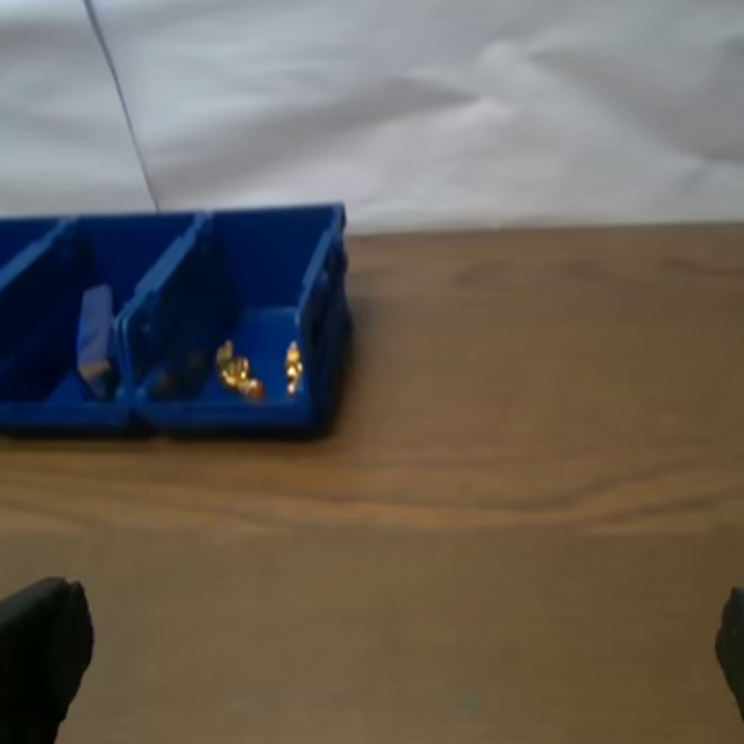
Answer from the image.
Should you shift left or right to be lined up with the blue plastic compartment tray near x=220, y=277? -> It's left for the blue plastic compartment tray near x=220, y=277.
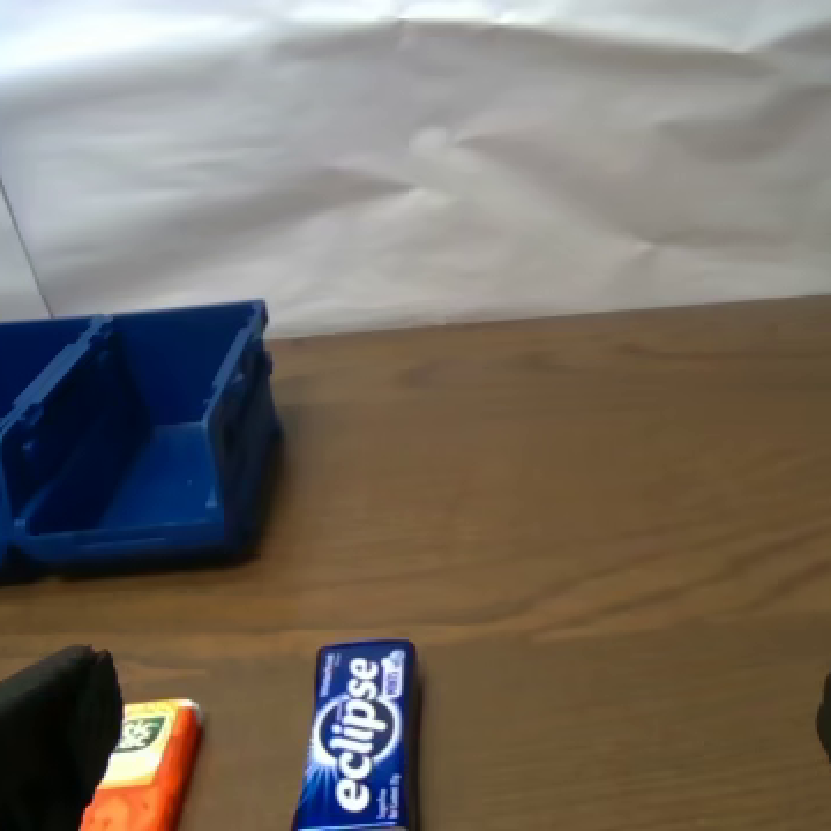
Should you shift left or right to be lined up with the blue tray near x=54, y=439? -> It's left for the blue tray near x=54, y=439.
